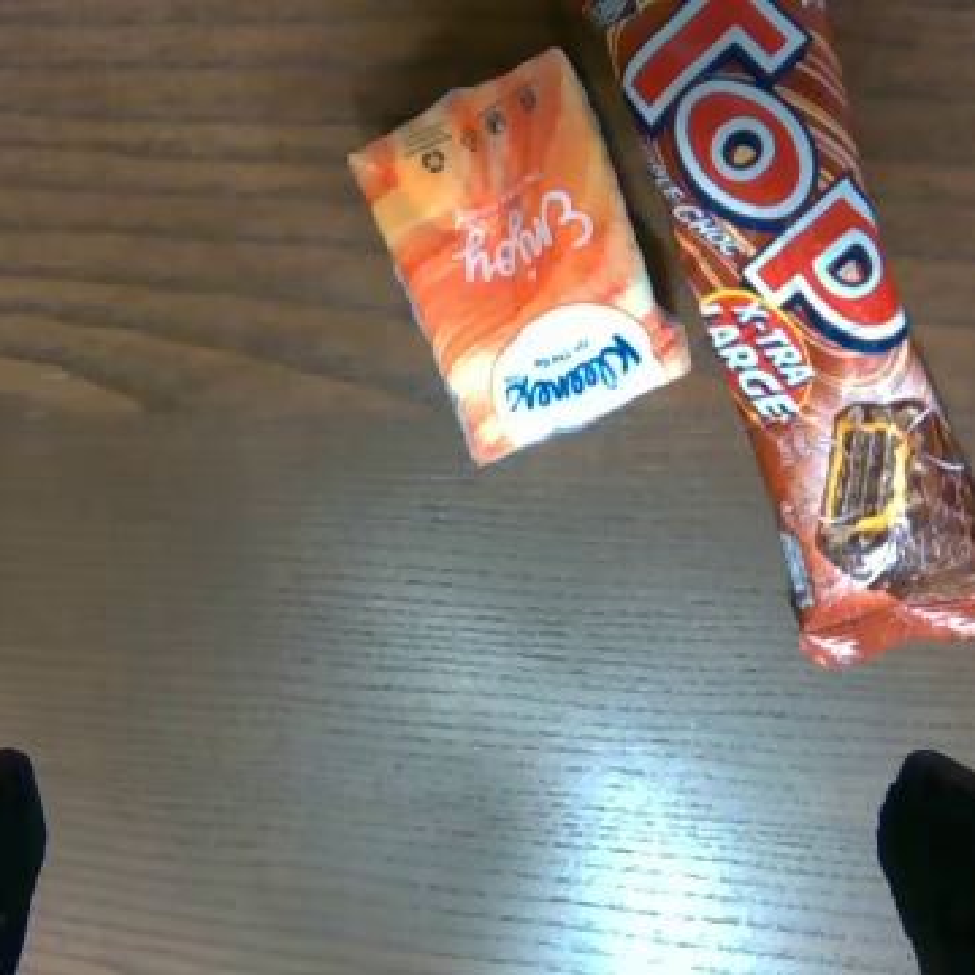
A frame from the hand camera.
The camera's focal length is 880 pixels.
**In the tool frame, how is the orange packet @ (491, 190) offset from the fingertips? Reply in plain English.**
In the gripper frame, the offset from the fingertips to the orange packet @ (491, 190) is 0.7cm right, 4.7cm up and 12.1cm forward.

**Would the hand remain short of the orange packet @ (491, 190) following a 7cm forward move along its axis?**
yes

